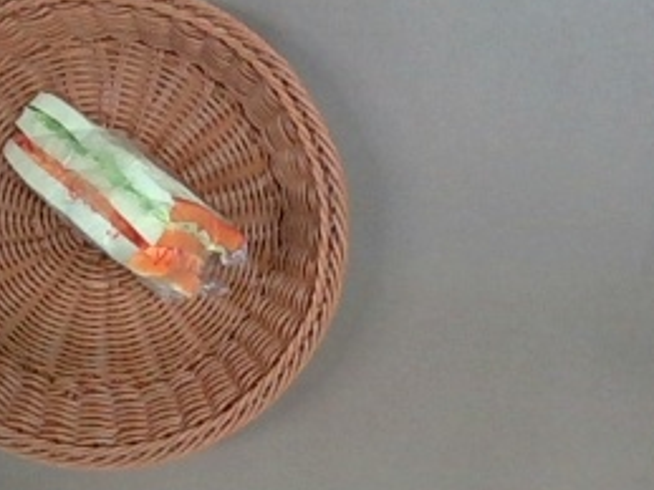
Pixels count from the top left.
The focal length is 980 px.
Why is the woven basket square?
It isn't square; it's round.
Identify the one closer to the camera: the sandwich near x=127, y=200 or the spot at x=561, y=130.
The sandwich near x=127, y=200, it seems.
What depth does the camera see the spot at x=130, y=460 at? Round it.
Roughly 58 centimeters from the viewpoint.
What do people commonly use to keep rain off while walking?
An umbrella.
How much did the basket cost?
The photo can't tell me that.
Give me the direct distance from the sandwich near x=127, y=200 to the spot at x=195, y=167. Round it.
Around 10 centimeters.
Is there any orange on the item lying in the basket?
Yes, there is.
